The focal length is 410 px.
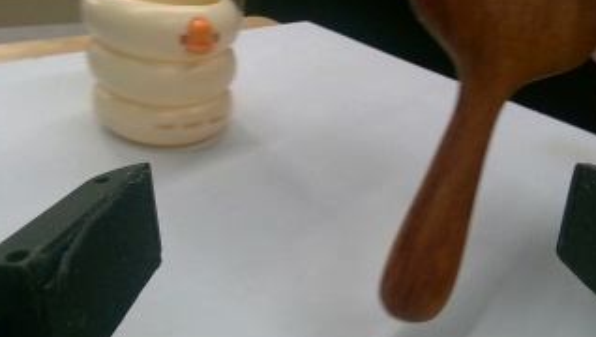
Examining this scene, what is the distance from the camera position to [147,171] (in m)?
0.088

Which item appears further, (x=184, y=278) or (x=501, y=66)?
(x=184, y=278)

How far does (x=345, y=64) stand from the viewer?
514 millimetres

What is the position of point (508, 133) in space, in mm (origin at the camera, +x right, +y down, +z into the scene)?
(221, -36, 416)

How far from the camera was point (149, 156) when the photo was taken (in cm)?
29.1

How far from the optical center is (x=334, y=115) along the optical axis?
39.3cm

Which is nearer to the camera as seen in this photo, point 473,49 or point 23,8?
point 473,49

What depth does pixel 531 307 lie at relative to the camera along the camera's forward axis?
0.742 feet

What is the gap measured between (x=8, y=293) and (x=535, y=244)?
29.9cm

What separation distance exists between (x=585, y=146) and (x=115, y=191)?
1.583 feet

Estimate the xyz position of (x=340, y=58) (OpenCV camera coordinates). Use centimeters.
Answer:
(5.5, -14.2, 52.8)

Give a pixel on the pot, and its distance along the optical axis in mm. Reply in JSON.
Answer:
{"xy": [162, 58], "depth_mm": 263}

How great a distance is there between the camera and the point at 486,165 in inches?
13.96

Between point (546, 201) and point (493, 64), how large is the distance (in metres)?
0.226

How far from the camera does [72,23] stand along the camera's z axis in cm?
150.5

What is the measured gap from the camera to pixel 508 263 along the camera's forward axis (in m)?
0.255

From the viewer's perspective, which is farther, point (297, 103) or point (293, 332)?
point (297, 103)
